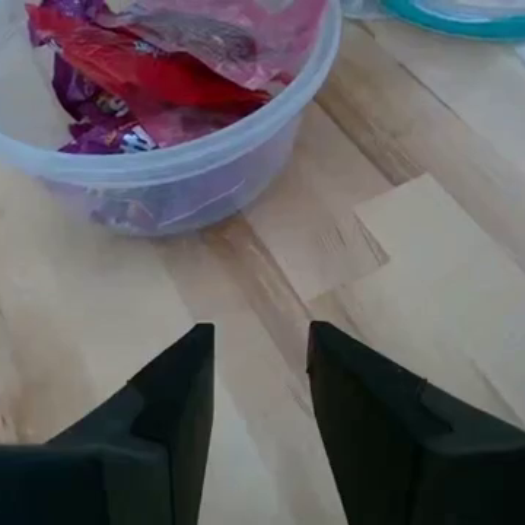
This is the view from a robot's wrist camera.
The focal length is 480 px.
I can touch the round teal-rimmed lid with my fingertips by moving 159 mm to the right, 88 mm up and 199 mm forward.
